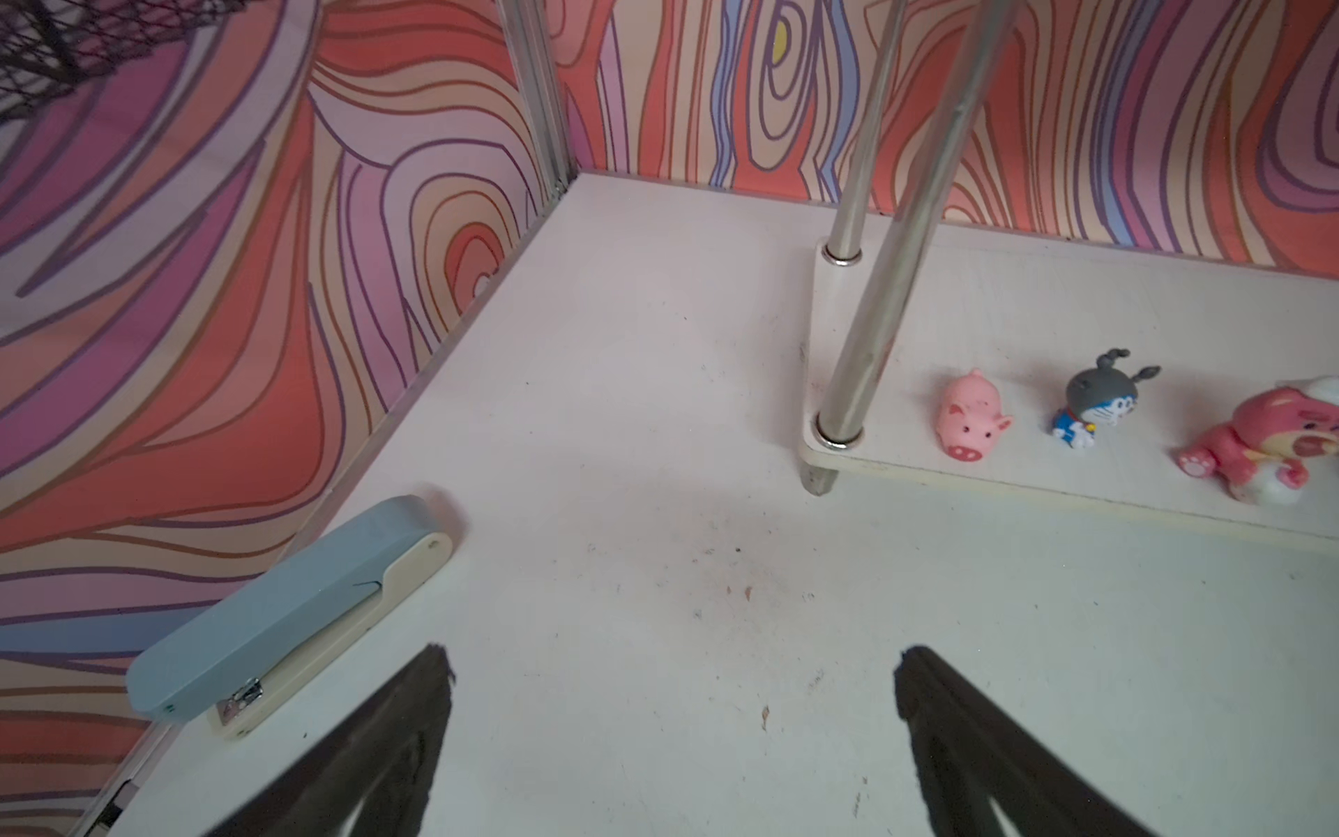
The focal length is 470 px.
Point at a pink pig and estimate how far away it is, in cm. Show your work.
Location: (969, 425)
Endpoints: (941, 444), (998, 391)
Apparent span = √((998 - 941)² + (444 - 391)²) = 78 px
Real span ≈ 4.2 cm
Distance from the camera = focal length × real span / apparent span = 470 × 4.2 / 78 = 25.3 cm
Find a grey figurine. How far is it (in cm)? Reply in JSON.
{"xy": [1099, 393], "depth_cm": 24.7}
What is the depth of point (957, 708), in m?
0.077
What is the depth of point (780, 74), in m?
0.479
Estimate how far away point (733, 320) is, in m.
0.433
